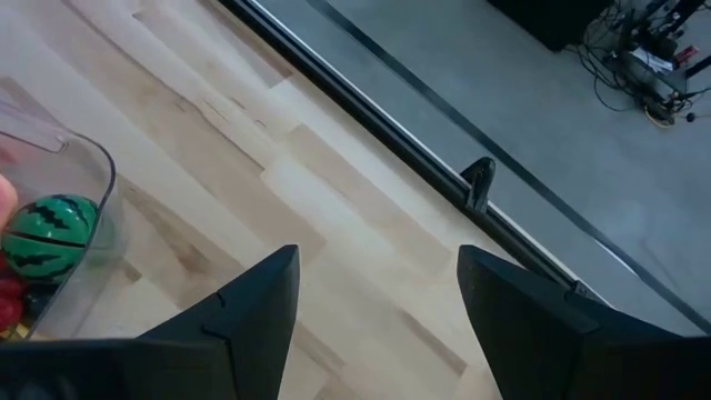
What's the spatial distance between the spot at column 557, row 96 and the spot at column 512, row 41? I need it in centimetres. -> 44 cm
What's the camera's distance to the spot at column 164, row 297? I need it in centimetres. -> 29 cm
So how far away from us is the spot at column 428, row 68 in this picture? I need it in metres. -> 1.87 m
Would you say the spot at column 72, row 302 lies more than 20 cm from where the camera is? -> yes
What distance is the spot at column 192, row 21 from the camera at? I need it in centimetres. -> 42 cm
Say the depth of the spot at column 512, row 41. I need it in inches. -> 88 in
